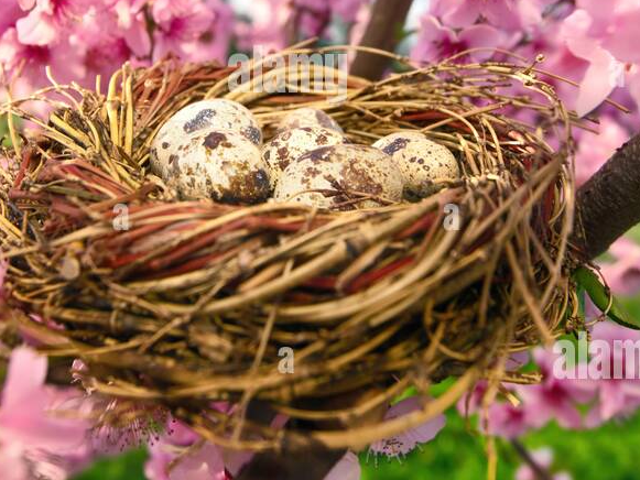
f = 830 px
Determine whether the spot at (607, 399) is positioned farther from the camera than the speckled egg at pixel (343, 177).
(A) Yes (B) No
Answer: A
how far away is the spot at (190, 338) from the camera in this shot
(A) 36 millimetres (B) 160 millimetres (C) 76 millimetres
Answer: B
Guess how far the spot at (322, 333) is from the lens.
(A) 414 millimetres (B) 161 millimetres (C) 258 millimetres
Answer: B
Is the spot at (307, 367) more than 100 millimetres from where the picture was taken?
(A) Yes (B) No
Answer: A
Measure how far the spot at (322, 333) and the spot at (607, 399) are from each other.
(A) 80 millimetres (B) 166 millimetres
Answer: B
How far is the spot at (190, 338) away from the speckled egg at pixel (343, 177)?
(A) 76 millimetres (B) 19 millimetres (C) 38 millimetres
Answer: A
